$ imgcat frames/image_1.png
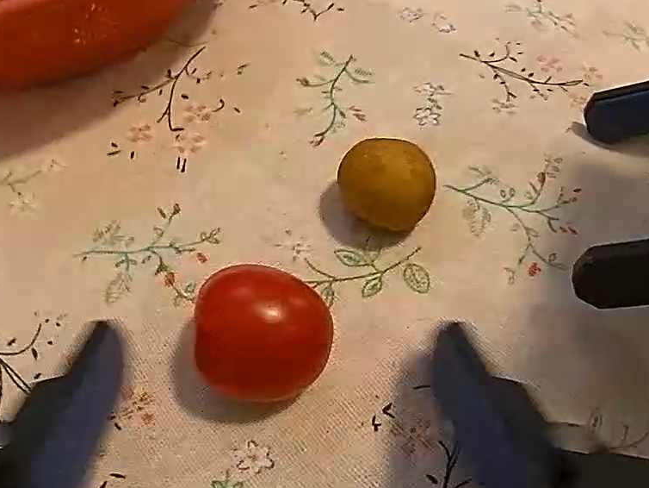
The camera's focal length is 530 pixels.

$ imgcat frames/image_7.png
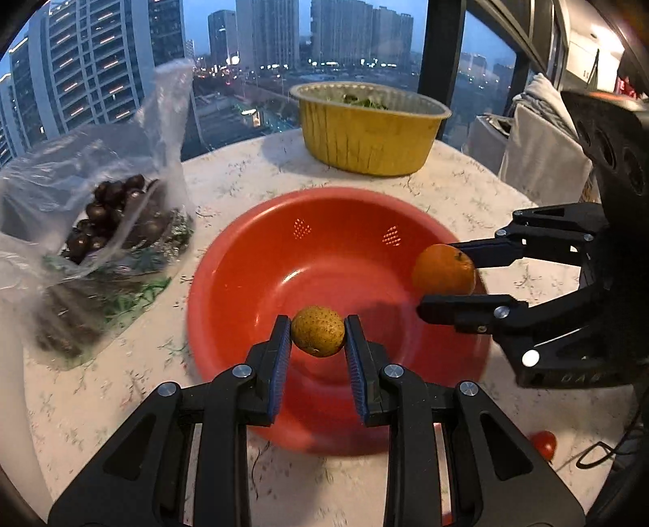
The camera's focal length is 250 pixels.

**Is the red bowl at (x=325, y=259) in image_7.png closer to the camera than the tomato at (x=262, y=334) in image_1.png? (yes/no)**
no

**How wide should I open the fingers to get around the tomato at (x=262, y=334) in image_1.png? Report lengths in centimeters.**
3.1

